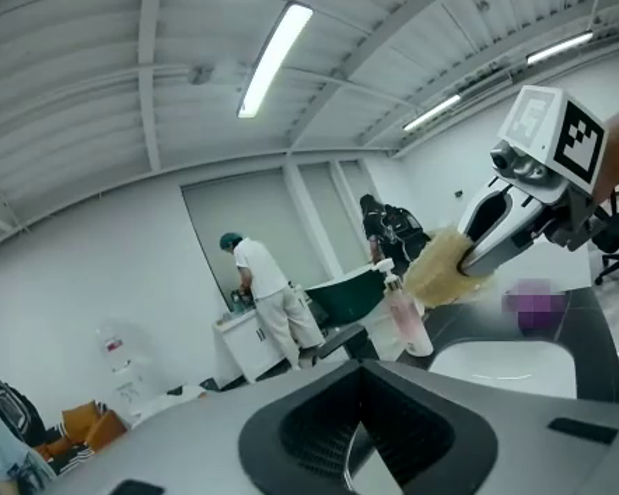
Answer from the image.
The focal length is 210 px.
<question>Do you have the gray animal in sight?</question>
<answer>no</answer>
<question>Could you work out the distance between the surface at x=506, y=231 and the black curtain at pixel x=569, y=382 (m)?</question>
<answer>not visible</answer>
<question>Which is farther away in this picture, the surface at x=504, y=157 or the white basin?</question>
<answer>the white basin</answer>
<question>How far off is the surface at x=481, y=111 from whoever took this picture (m)?</question>
<answer>3.09m</answer>
<question>Any pink soap bottle in view?</question>
<answer>yes</answer>
<question>Depth reading at the surface at x=234, y=379 (m)?</question>
<answer>2.41m</answer>
